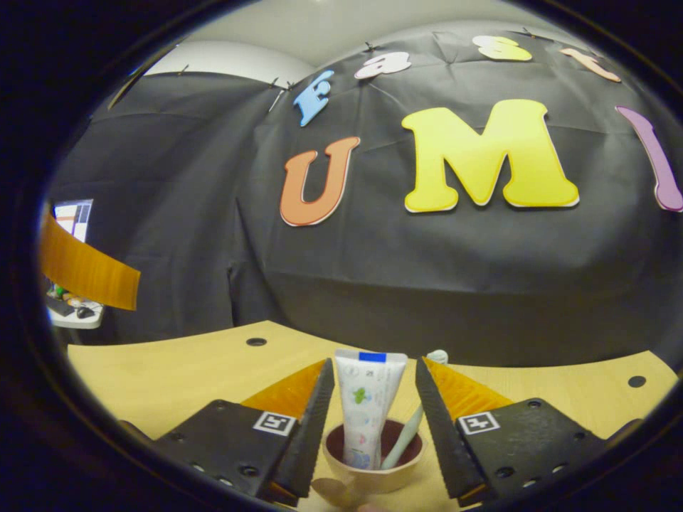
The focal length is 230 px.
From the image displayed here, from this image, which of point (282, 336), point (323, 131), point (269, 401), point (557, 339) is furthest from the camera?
point (323, 131)

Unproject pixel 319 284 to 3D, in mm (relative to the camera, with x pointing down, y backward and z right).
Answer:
(86, -613, -62)

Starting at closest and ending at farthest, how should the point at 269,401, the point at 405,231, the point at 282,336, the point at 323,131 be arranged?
the point at 269,401 < the point at 405,231 < the point at 282,336 < the point at 323,131

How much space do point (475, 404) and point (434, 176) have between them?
18.88 inches

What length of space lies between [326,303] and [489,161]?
54.6 centimetres

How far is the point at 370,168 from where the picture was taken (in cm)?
55.1

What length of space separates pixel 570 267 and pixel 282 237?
77.3 centimetres

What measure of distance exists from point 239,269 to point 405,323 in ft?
2.333

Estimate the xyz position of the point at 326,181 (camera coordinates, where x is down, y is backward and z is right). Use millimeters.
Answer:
(-250, -648, -51)

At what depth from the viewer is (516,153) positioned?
0.309 m

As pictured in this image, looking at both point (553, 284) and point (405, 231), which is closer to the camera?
point (553, 284)

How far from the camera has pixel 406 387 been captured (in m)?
0.301

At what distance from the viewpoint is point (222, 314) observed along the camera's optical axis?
0.890m

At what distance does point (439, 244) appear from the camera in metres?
0.420

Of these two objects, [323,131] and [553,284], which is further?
[323,131]

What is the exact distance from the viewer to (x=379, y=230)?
1.687 ft

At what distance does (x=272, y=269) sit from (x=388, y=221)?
0.449 meters

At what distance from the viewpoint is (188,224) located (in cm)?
85.0

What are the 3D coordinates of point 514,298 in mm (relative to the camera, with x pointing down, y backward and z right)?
(85, -310, 302)

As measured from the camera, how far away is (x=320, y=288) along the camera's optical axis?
0.608 metres

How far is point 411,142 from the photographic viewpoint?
47.7cm

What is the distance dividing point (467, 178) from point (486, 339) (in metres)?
0.365

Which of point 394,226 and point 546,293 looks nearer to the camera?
point 546,293
